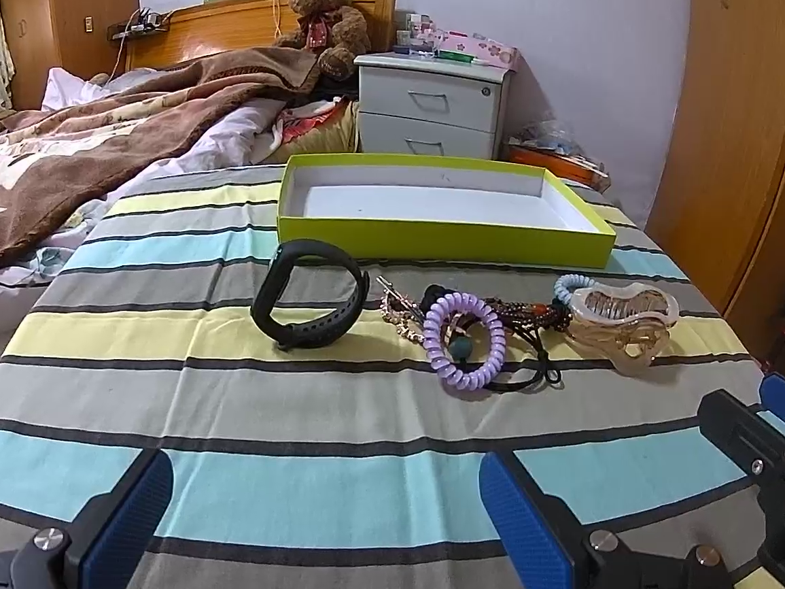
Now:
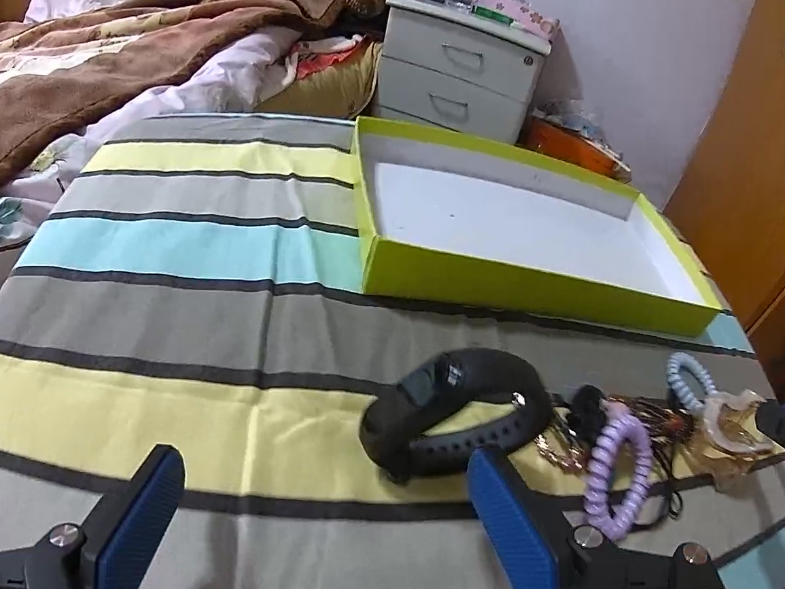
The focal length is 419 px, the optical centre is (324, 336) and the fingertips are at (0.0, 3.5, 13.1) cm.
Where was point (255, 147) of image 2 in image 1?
[225, 189]
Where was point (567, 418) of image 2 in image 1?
[423, 310]
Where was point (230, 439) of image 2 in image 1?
[183, 336]
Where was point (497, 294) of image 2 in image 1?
[383, 246]
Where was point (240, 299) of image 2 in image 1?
[202, 270]
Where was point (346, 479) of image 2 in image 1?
[250, 349]
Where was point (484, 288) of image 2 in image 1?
[372, 244]
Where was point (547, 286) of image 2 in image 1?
[423, 233]
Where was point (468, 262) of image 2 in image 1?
[358, 223]
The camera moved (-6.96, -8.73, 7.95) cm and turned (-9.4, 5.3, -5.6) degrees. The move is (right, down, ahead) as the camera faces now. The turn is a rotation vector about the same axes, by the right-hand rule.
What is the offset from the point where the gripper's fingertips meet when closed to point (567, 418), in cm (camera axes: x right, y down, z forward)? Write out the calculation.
Match in image 1: (423, 310)
Lens distortion: too large to triangulate
Estimated depth ≈ 16.3 cm
Right of the camera ≈ 10.9 cm
Down from the camera ≈ 3.7 cm
Offset = (right, down, depth) − fingertips = (10.9, 3.7, 16.3) − (0.0, 3.5, 13.1) = (10.9, 0.2, 3.2) cm
Would the fingertips close on that exact spot? no
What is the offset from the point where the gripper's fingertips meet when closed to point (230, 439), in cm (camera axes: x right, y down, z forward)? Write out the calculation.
Match in image 1: (183, 336)
Lens distortion: small
With the camera's turn undone = (183, 336) rotated by (9.4, -5.3, 5.6) degrees = (140, 249)
Parallax in y = 249 − 439 = -190 px
Pixels from centre = 249 − 336 = -87 px
Depth = (focal length × move down − pixels from centre × move ahead) / parallax = (419 × (-8.73) − (-87) × 7.95) / (-190) = (-3657.87 − (-691.65)) / (-190) = -2966.22 / (-190) = 15.6 cm
Right of the camera ≈ -3.6 cm
Down from the camera ≈ 4.0 cm
Offset = (right, down, depth) − fingertips = (-3.6, 4.0, 15.6) − (0.0, 3.5, 13.1) = (-3.6, 0.5, 2.5) cm
Would the fingertips close on that exact spot? no
